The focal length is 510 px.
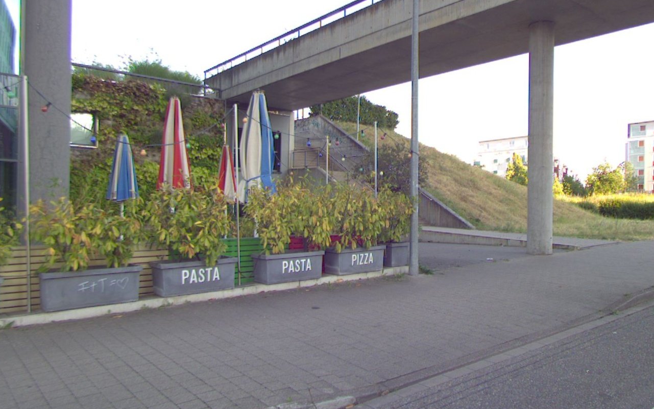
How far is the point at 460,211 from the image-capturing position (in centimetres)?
2077

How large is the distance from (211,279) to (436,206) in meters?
15.5

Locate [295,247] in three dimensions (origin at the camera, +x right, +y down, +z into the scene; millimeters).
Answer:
(-476, 660, 8102)

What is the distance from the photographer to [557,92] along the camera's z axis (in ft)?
39.3

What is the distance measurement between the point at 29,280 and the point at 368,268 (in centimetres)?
478

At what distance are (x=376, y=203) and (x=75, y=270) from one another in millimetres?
4382

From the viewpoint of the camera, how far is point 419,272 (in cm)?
882

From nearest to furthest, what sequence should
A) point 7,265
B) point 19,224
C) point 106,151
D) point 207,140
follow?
point 19,224
point 7,265
point 106,151
point 207,140

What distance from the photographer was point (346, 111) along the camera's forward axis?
28.8 meters

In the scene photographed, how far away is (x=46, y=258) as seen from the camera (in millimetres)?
5999

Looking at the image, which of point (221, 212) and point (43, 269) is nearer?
point (43, 269)

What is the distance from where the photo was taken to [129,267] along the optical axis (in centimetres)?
621

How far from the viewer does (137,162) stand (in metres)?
19.9

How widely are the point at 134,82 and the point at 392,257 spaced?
566 inches

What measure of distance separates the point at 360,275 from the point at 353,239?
628 mm

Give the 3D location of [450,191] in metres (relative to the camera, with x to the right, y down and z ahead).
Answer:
(5.67, -0.59, 22.85)

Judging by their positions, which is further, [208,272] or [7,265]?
[208,272]

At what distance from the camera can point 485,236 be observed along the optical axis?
1531 centimetres

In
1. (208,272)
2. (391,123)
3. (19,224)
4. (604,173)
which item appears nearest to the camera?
(19,224)

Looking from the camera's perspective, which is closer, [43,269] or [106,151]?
[43,269]

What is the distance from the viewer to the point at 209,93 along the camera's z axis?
76.5 feet

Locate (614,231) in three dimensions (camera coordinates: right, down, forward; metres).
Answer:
(10.28, 0.94, 17.38)

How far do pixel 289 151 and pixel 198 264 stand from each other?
58.1 ft
